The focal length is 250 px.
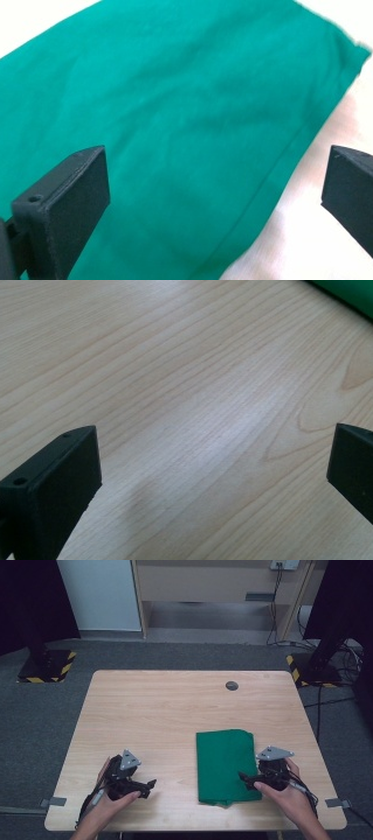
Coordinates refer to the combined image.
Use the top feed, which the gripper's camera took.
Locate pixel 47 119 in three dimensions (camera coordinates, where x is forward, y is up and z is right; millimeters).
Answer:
(166, 13, -90)

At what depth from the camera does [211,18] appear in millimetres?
196

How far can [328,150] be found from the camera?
148mm

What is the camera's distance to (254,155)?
0.479 feet

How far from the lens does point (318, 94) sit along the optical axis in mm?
167

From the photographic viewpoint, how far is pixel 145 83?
17.5 centimetres

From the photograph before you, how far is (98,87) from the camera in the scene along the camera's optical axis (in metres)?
0.174

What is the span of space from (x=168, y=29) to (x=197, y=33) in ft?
0.076

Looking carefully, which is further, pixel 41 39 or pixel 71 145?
pixel 41 39

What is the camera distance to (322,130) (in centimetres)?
15.6

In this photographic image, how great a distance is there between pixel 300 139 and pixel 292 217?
0.050 metres

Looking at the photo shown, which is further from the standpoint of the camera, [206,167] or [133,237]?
[206,167]

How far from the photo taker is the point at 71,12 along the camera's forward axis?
21.5 cm

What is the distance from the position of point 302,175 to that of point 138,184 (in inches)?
3.59

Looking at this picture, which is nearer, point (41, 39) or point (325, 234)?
point (325, 234)

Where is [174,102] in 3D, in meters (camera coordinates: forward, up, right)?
(0.169, 0.025, -0.008)

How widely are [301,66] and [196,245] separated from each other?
5.50 inches
